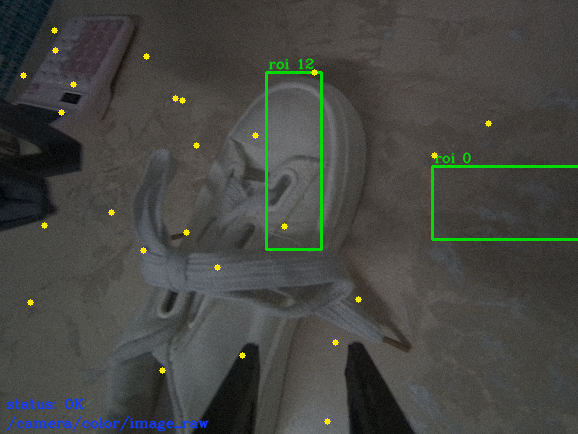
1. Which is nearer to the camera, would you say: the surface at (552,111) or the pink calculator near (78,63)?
the surface at (552,111)
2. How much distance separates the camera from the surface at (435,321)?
about 0.165 metres
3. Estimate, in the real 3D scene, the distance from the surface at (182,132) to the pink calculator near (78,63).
about 0.156 metres
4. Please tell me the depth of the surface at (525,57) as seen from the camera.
about 0.161 metres
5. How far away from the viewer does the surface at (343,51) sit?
about 0.211 metres
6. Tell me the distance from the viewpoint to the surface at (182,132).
about 0.267 metres
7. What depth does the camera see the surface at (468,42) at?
about 0.175 metres
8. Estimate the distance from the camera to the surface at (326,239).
about 0.162 metres
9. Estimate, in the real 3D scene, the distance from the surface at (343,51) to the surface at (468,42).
about 0.082 metres
